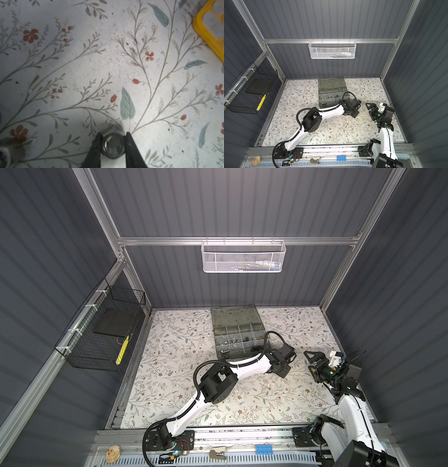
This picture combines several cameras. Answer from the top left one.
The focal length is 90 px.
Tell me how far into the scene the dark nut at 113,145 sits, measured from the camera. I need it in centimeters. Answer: 9.2 centimeters.
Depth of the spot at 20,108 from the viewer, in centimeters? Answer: 9.1 centimeters.
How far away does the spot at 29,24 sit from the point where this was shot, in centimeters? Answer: 9.6 centimeters.
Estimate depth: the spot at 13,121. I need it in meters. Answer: 0.090 meters.
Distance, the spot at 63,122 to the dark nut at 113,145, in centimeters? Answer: 5.4 centimeters.
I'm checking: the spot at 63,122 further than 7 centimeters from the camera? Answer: Yes.
